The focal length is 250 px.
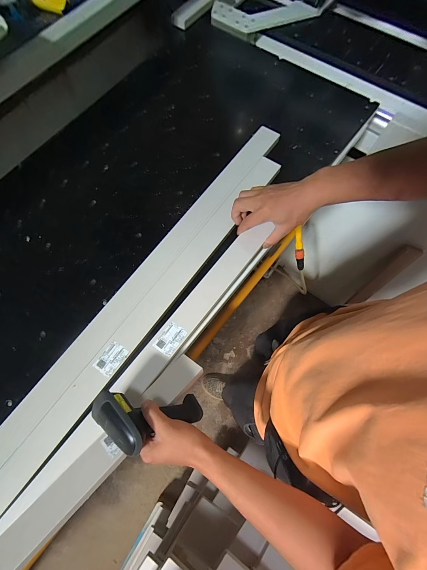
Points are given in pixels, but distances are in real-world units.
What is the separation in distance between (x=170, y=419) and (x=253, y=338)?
1.160m

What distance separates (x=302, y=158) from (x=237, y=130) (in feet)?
0.646

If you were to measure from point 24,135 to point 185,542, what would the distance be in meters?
1.326

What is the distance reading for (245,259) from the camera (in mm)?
557

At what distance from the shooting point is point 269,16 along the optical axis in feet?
2.886

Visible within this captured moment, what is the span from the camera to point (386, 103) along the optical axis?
2.545 ft

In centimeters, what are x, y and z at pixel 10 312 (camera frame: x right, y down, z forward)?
(-41.7, 6.3, 47.7)

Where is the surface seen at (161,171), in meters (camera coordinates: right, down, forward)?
(-0.132, -0.259, 0.646)

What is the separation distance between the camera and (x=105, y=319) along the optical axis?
461 millimetres

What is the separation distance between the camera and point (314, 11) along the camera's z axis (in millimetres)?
880

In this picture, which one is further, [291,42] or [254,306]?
[254,306]

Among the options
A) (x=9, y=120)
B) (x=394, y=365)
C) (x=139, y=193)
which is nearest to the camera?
(x=394, y=365)

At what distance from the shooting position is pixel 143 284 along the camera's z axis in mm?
505

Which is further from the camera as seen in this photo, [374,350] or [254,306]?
[254,306]

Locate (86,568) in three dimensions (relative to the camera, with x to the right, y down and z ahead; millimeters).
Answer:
(-592, 1329, 931)

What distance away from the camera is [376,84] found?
30.76 inches

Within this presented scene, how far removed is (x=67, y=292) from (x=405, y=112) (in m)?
0.942

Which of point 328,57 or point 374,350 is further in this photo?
point 328,57

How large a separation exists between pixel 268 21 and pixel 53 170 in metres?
0.765

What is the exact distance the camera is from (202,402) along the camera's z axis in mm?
1287

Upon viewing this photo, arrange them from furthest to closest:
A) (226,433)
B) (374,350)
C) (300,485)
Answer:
1. (226,433)
2. (300,485)
3. (374,350)

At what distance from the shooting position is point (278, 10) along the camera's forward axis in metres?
0.888

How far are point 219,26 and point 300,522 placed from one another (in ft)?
3.978
